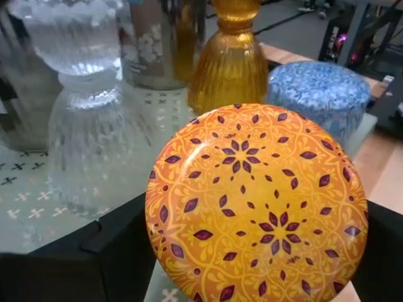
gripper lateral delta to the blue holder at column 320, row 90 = right: 0.05m
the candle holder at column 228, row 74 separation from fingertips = 0.11m
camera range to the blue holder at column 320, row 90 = 0.15m
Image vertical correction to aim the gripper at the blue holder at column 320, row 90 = up
